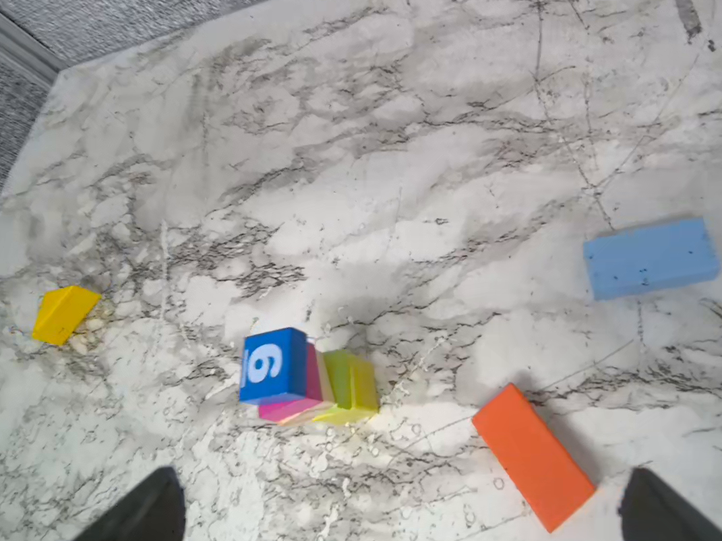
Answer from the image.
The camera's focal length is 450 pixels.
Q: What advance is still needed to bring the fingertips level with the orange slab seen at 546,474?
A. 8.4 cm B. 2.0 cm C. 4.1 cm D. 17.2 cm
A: A
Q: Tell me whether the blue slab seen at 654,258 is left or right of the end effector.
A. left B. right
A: B
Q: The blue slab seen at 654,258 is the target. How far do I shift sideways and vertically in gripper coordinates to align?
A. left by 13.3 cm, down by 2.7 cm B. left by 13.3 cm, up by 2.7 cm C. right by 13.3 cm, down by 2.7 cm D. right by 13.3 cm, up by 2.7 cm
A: C
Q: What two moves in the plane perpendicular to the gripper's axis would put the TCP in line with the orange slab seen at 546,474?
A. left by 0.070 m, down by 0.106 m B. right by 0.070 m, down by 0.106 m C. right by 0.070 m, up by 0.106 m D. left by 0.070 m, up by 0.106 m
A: B
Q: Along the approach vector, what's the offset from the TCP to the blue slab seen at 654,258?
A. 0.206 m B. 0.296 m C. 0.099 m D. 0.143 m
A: D
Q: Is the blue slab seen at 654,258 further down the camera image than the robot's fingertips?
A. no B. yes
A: A
